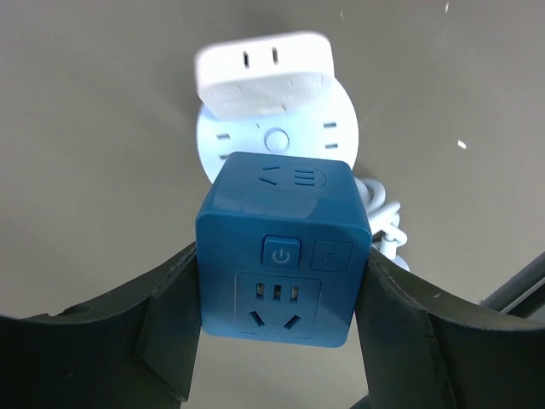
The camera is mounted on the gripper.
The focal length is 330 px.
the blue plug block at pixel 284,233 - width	0.06 m
